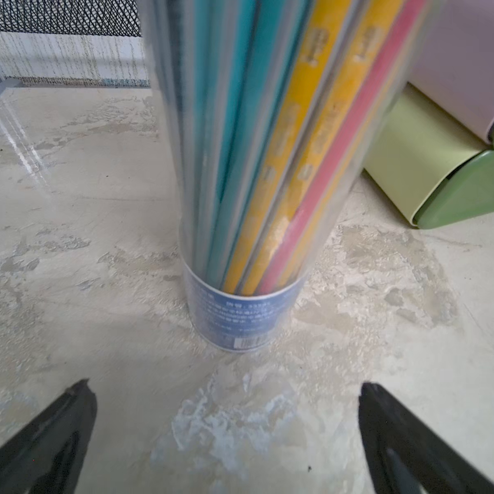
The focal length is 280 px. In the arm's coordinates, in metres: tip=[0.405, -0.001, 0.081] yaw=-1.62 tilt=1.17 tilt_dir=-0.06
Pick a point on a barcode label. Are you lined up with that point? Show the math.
Barcode label: at (243, 343)
Going straight down, the gripper lands at: (225, 427)
Offset right in the picture ≈ 0.008 m
Offset up in the picture ≈ 0.034 m
Picture right, in the arm's axes = (cos(yaw), sin(yaw)) = (cos(-1.62), sin(-1.62)) = (-0.049, -0.999)
Picture up, in the arm's axes = (-sin(yaw), cos(yaw)) = (0.999, -0.049)
Move = offset right × picture right + offset up × picture up = 0.008 × (-0.049, -0.999) + 0.034 × (0.999, -0.049) = (0.034, -0.010) m
New position = tip + move = (0.405, -0.001) + (0.034, -0.010) = (0.439, -0.011) m
Length of the move = √(0.034² + (-0.010)²) = 0.035 m
Lined up (within 0.02 m)? 0.035 ≥ 0.02, so no
